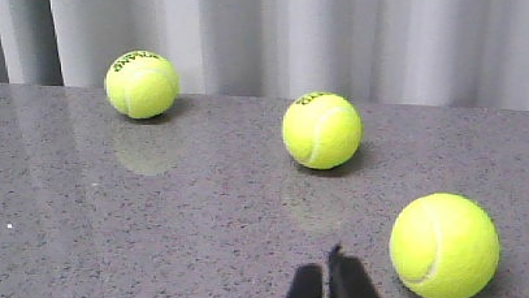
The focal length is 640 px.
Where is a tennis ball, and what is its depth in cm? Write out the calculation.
Position in the image: (445, 238)
Edge pixels: (390, 247), (498, 247)
Size in pixels = 498 − 390 = 108 px
Physical size ≈ 6.5 cm
Distance = focal length × physical size / size in pixels = 640 × 6.5 / 108 = 38.5 cm
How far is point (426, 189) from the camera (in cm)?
52.9
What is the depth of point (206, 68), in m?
0.687
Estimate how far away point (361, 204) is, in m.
0.505
